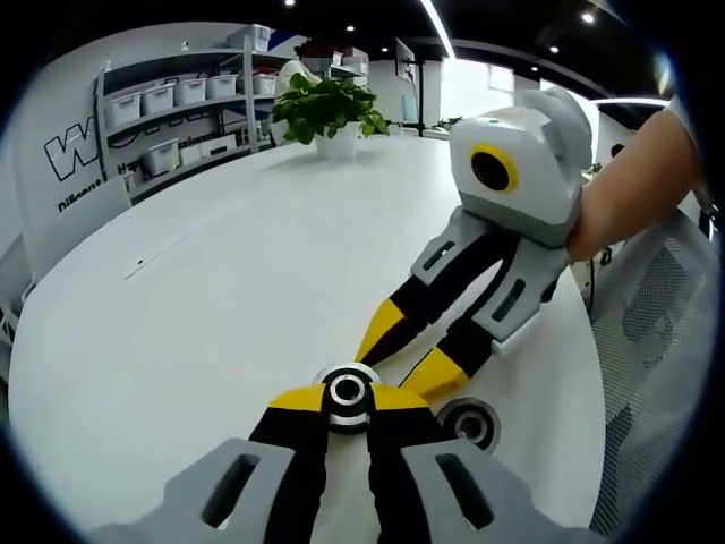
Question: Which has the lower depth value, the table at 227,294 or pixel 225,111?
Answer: table at 227,294

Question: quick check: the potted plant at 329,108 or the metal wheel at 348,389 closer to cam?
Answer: metal wheel

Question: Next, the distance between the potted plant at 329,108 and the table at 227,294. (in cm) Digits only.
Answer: 61.6

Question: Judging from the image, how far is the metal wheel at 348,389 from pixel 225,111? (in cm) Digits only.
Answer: 304.9

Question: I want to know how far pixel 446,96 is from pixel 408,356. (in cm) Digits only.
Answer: 585.0

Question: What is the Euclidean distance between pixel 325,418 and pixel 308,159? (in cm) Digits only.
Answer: 79.2

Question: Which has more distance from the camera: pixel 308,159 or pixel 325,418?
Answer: pixel 308,159

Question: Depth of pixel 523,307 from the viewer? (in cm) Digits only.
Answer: 9.5

